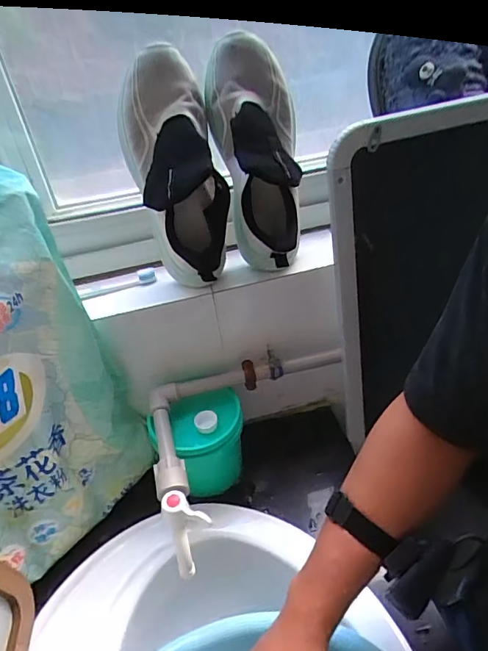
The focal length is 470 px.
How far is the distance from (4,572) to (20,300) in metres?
0.306

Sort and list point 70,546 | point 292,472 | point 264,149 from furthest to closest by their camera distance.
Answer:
point 292,472
point 70,546
point 264,149

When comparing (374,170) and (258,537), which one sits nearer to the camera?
(374,170)

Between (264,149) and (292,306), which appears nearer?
(264,149)

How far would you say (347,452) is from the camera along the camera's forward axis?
0.703 metres

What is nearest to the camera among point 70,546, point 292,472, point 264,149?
point 264,149

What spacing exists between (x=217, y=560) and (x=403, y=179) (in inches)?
21.14

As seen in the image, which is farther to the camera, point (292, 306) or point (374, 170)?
point (292, 306)

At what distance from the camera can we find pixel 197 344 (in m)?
0.663

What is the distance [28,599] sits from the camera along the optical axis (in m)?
0.545

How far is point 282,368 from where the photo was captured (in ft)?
2.176

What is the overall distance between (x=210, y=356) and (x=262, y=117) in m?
0.325

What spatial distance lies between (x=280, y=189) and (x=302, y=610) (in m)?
0.431

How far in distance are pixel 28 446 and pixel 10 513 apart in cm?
9.2

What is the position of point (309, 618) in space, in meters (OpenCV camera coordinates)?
(0.056, 0.251, 0.399)

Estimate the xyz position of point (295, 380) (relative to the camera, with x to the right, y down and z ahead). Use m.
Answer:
(0.076, 0.081, 0.685)

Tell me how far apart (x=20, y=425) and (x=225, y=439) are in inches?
9.69

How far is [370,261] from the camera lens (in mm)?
596

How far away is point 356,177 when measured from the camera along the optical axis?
0.534m

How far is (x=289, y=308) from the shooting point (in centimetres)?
65.8

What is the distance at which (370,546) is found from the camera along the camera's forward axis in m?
0.412

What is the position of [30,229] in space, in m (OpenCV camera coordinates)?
(-0.236, -0.106, 0.517)

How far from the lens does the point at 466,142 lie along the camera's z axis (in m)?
0.547
